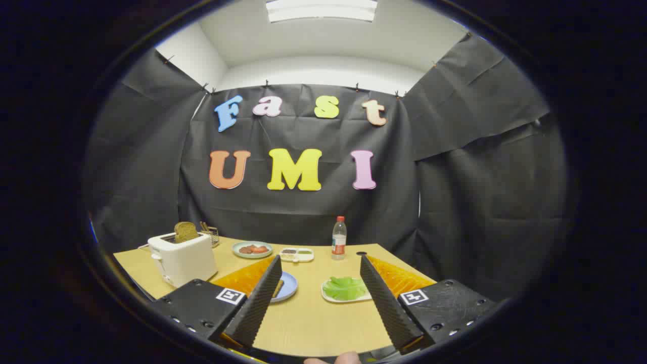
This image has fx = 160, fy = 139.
The plastic bottle at (339, 239) is how far from the camera? Use mm. Answer: 651
what is distance of the small white tray at (326, 297) to the camera
Use mm. Answer: 329
Where along the depth axis is the small divided white dish at (296, 255), counting from the camera? Use mm. Answer: 674
What's farther from the viewpoint: the spot at (307, 99) or the blue plate at (288, 286)? Answer: spot at (307, 99)
Does the spot at (378, 194) fall at a range of less than 500 mm from the camera? Answer: no
What's the depth to the spot at (308, 121)? Use mm. Answer: 1075
